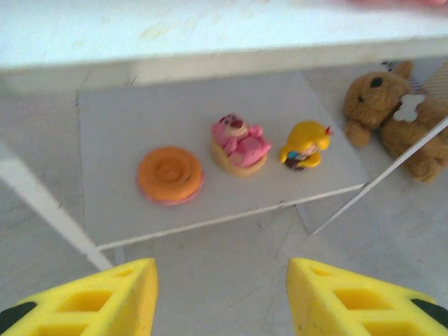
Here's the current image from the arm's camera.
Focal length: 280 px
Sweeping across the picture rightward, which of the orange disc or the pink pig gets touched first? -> the orange disc
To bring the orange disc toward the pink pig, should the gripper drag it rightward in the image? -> yes
